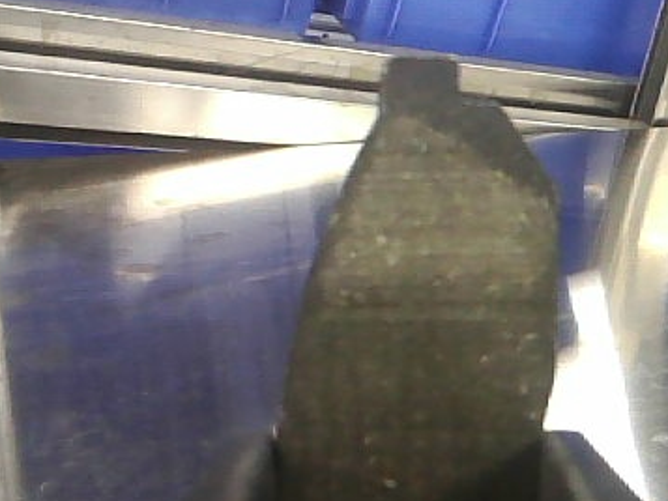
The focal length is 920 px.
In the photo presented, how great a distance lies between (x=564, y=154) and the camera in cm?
75.0

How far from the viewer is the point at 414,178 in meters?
0.11

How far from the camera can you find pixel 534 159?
0.12 meters

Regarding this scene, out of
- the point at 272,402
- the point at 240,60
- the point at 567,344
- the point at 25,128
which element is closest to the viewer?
the point at 272,402

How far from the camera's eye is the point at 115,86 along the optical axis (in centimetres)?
65.5

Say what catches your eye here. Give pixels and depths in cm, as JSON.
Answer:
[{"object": "shiny steel tabletop", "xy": [135, 341], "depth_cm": 50.4}]

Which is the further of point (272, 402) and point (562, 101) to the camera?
point (562, 101)

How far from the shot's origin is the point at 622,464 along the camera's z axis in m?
0.45

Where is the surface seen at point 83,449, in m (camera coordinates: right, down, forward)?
(-0.114, 0.092, 0.435)

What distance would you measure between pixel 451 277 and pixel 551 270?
1.3 cm

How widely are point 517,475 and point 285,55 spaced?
64.2cm

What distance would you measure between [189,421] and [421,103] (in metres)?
0.36

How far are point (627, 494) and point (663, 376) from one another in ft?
1.45

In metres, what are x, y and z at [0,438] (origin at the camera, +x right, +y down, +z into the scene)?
(-0.152, 0.086, 0.438)

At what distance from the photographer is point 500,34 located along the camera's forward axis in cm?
82.7

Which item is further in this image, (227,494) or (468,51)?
(468,51)

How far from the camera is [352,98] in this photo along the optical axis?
72.8cm

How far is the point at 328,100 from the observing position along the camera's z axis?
715 mm
